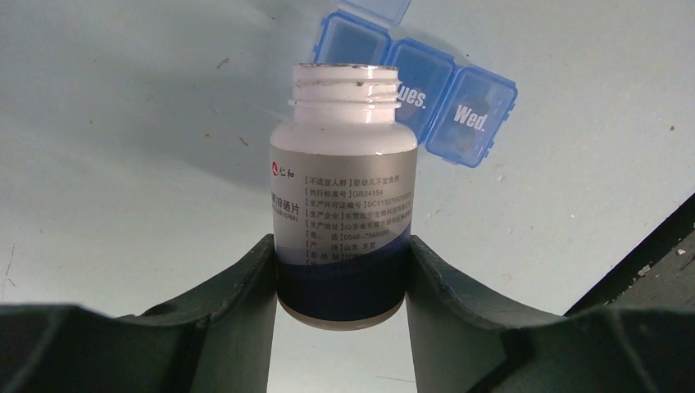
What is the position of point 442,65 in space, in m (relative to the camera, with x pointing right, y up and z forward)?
(0.037, 0.054, 0.143)

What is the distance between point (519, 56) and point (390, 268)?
117 millimetres

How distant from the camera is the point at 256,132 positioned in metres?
0.175

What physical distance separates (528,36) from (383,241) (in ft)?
0.391

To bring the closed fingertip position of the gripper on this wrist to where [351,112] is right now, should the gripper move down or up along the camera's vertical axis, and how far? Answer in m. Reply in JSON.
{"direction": "up", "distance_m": 0.043}

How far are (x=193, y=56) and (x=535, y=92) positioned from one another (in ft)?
0.528

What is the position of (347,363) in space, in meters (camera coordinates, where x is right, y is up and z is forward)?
(-0.002, -0.113, 0.238)

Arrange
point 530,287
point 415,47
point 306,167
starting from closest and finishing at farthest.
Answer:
point 306,167 < point 415,47 < point 530,287

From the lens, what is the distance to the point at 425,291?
0.105 meters

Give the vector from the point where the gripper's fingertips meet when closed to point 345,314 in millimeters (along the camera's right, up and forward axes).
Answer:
(0, -20, -34)

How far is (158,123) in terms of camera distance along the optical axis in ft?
0.570

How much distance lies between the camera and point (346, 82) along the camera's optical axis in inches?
3.91

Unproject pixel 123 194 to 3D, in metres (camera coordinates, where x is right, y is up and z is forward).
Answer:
(-0.123, 0.001, 0.189)

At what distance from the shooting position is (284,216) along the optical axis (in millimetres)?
112

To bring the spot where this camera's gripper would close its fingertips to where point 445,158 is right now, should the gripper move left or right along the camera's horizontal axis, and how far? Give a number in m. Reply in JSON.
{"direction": "right", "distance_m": 0.045}

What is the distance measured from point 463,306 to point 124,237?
0.646 feet

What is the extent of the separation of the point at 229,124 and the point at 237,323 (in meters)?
0.117

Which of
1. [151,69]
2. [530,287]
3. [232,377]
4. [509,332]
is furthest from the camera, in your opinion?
[530,287]

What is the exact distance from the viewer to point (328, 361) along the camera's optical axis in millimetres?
238

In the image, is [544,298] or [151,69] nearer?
[151,69]

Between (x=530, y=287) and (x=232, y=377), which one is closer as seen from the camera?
(x=232, y=377)

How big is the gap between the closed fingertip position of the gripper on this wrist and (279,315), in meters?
0.101

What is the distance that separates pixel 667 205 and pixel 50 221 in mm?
341

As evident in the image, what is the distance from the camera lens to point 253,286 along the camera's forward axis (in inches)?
3.80

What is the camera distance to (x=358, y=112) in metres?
0.102

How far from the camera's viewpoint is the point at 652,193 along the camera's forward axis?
0.187 m
